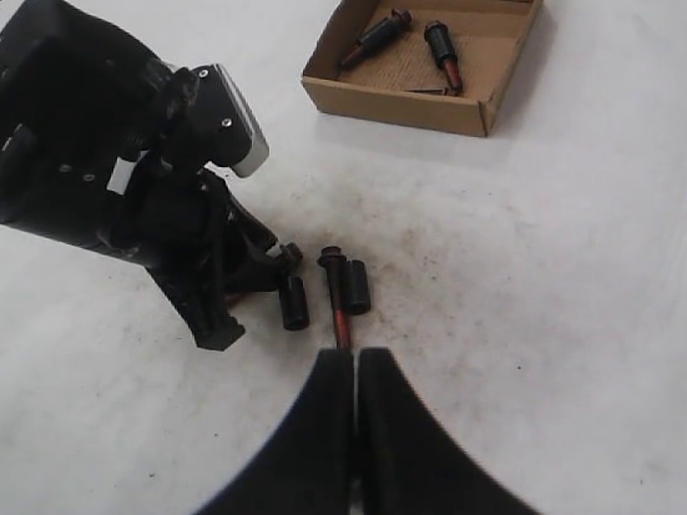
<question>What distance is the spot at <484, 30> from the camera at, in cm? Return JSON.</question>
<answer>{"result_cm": 50.2}</answer>
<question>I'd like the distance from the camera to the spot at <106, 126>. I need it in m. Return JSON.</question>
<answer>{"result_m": 0.296}</answer>
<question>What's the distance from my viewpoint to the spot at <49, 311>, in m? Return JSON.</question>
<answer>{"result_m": 0.501}</answer>
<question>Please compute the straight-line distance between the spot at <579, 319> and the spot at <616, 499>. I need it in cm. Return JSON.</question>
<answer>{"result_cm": 9.9}</answer>
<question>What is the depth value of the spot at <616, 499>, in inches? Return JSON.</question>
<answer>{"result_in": 12.6}</answer>
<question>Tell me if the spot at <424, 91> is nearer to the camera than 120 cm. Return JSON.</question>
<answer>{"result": true}</answer>
